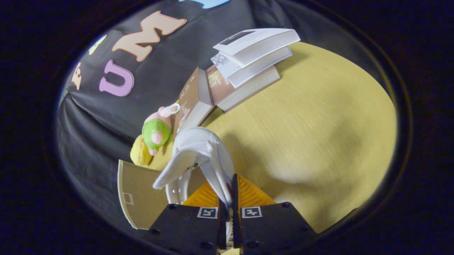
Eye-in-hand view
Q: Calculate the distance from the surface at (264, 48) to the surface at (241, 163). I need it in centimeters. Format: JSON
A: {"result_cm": 25.7}
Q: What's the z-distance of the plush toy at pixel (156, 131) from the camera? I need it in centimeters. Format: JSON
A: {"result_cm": 34.3}
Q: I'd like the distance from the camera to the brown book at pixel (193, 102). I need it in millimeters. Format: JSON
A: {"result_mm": 264}
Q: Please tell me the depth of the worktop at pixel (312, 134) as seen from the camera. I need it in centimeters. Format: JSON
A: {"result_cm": 14.6}
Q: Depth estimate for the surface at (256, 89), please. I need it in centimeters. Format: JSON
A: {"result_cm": 24.1}
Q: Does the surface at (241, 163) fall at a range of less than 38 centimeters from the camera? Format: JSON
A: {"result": true}
